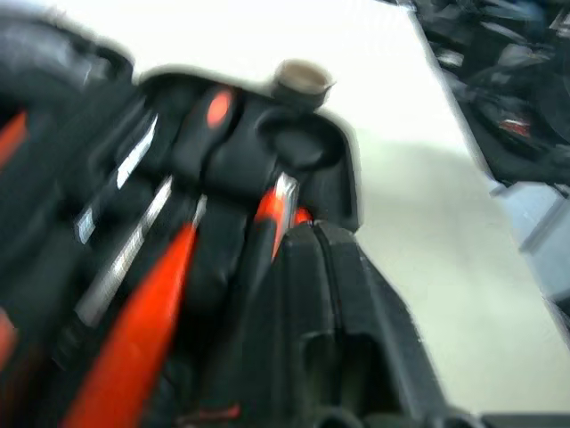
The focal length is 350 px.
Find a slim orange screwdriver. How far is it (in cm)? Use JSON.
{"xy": [116, 391], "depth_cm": 10.1}
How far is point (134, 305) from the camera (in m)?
0.12
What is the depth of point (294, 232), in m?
0.08
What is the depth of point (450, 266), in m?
0.21
